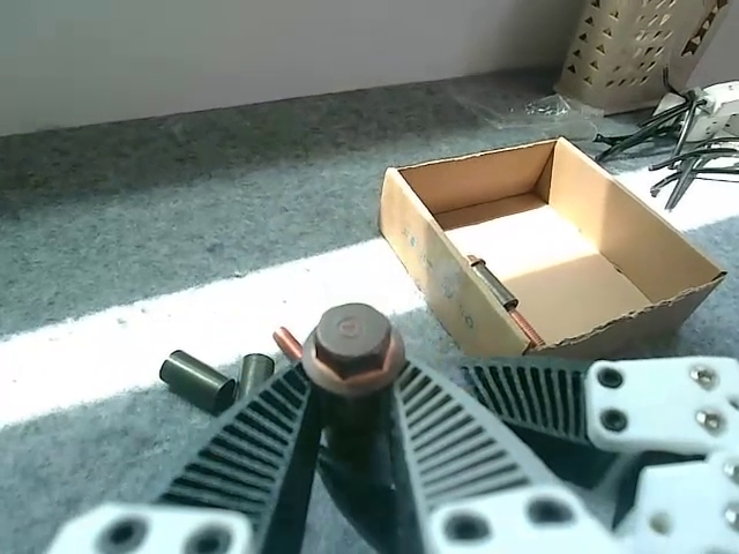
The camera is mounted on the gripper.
What's the depth to the point at (269, 75) in centimeters? Round it. Answer: Depth: 45 cm.
What's the depth to the bolt at (351, 337) in centimeters? Round it. Answer: Depth: 11 cm.
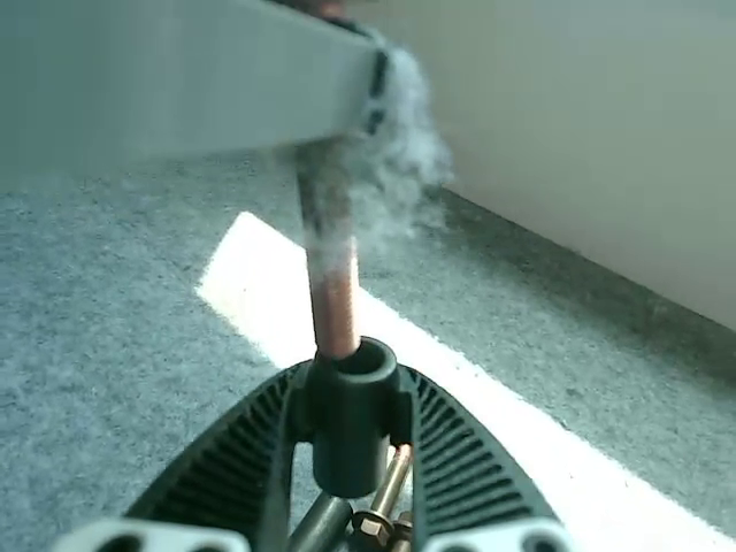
What's the depth to the dark tubular sleeve at (347, 437) in centimeters? Round it. Answer: Depth: 11 cm.
What's the depth to the point at (489, 27) in centimeters? Round it. Answer: Depth: 46 cm.
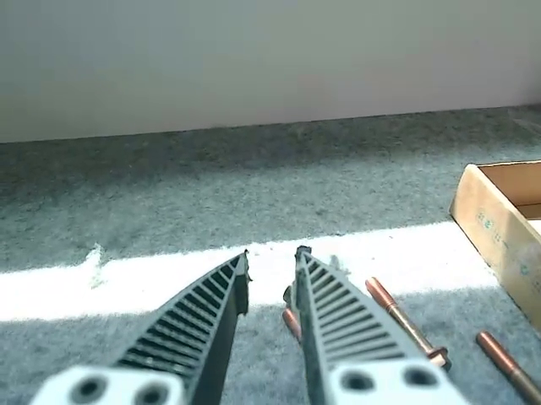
What's the depth to the wall at (254, 59) in centimeters? Round it. Answer: Depth: 42 cm.
What's the depth to the point at (10, 125) in centimeters? Round it. Answer: Depth: 42 cm.
